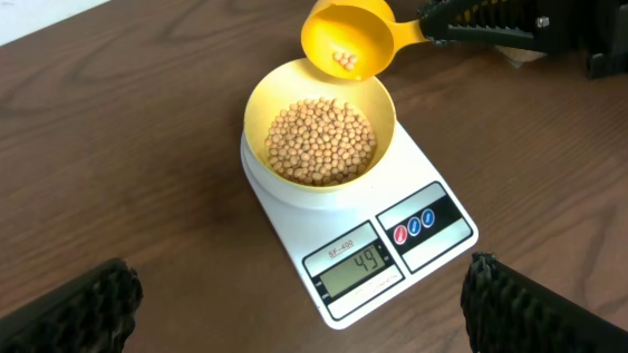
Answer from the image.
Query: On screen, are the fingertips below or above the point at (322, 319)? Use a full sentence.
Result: The fingertips appear above the point at (322, 319) in the frame.
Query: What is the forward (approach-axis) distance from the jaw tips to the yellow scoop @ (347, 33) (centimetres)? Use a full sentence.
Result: In the pointing direction, the distance still to close between the jaws and the yellow scoop @ (347, 33) is 19 cm.
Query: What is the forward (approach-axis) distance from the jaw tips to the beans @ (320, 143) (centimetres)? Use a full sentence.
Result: In the pointing direction, the distance still to close between the jaws and the beans @ (320, 143) is 21 cm.
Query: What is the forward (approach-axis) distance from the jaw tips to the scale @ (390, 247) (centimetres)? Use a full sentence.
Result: In the pointing direction, the distance still to close between the jaws and the scale @ (390, 247) is 17 cm.
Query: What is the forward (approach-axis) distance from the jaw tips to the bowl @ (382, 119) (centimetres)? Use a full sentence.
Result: In the pointing direction, the distance still to close between the jaws and the bowl @ (382, 119) is 21 cm.
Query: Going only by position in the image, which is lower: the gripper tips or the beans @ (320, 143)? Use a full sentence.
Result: The gripper tips are lower in the image.
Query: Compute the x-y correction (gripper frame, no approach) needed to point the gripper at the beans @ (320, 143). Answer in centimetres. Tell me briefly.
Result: Go 2 cm right and 6 cm down.
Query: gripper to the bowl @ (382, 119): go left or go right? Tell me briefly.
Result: Measured against the claw, the bowl @ (382, 119) lies right.
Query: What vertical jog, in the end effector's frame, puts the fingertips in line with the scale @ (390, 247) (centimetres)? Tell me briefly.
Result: Shift 13 cm down.
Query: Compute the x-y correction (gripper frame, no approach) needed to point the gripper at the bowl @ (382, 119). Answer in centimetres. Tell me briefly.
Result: Move the gripper 7 cm right and 4 cm down.
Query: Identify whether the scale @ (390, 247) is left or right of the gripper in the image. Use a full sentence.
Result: Relative to my fingers, the scale @ (390, 247) is on my right.
